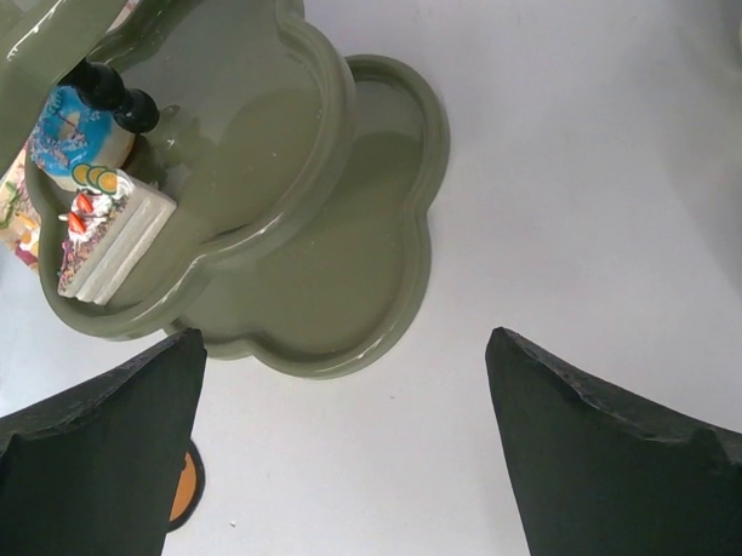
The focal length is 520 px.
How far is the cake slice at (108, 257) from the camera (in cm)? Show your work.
Actual span ≈ 7.1 cm
Edge pixels: (97, 303), (129, 176)
Span in pixels = √((129 − 97)² + (303 − 176)²) = 131 px
Distance from the camera = focal length × actual span / span in pixels = 520 × 7.1 / 131 = 28.2 cm
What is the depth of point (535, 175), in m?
0.335
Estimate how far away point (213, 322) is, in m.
0.416
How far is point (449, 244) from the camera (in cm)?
35.0
